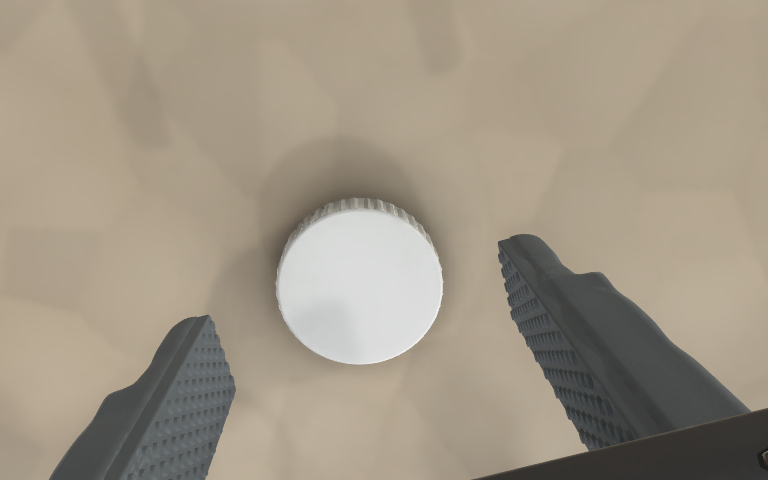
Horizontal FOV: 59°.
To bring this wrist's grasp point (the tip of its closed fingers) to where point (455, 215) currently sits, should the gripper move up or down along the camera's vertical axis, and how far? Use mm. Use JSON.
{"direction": "up", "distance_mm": 29}

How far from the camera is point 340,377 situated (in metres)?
0.237

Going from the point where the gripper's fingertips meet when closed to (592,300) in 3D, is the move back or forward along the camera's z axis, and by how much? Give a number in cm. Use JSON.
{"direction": "back", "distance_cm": 5.4}

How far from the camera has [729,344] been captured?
240 millimetres

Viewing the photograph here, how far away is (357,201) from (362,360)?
51 mm

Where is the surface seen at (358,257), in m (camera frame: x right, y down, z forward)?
(-0.008, 0.005, 0.209)

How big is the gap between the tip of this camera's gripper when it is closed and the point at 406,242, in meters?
0.034

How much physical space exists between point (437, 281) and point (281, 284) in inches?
1.92

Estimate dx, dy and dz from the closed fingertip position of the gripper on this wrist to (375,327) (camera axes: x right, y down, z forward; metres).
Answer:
(0.003, 0.007, 0.032)

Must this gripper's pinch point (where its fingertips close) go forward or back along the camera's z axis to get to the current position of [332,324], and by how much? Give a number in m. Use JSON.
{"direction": "forward", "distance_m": 0.031}

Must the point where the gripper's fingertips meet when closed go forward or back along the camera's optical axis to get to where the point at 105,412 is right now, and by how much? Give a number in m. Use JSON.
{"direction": "back", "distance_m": 0.046}

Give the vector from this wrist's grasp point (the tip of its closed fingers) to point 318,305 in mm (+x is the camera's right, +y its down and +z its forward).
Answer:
(-15, 0, 29)

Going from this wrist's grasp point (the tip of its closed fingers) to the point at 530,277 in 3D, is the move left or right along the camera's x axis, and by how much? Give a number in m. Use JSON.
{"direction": "right", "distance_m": 0.038}

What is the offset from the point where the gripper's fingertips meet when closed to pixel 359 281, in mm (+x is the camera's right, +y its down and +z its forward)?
(-2, -8, 27)

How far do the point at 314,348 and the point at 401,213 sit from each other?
52mm

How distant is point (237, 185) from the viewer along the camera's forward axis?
216 millimetres

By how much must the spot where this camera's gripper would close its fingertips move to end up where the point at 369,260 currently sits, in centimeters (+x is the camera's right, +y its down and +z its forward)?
(0.1, -1.5, 2.5)

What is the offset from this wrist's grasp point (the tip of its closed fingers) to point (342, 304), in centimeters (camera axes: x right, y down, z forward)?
(-0.8, -0.1, 2.9)

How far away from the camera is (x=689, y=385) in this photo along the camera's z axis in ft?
0.317

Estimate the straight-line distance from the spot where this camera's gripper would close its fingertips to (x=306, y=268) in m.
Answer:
0.033
